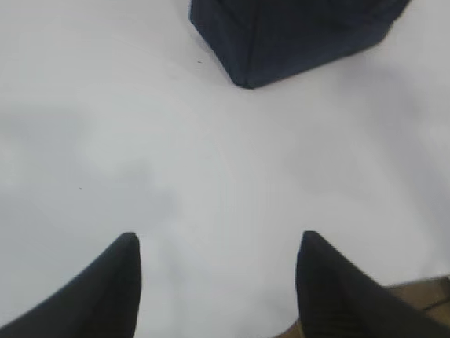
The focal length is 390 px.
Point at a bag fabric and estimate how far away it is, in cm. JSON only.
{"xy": [270, 31], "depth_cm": 36.0}
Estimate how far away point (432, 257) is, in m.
0.353
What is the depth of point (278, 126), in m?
0.414
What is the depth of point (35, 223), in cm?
34.2
